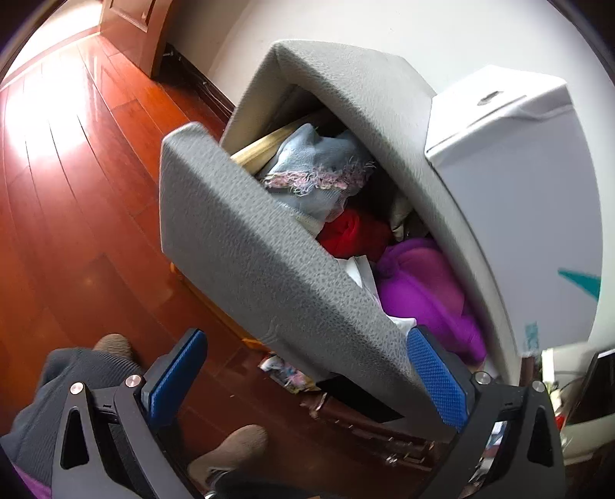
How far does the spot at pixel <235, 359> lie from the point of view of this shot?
54.7 centimetres
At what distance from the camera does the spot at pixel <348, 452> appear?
64.1 centimetres
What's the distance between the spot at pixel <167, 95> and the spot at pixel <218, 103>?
20.2 centimetres
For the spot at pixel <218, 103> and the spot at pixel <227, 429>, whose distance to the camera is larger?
the spot at pixel <218, 103>
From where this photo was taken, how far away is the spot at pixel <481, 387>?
5.4 centimetres
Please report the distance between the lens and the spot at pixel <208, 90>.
62.5 centimetres
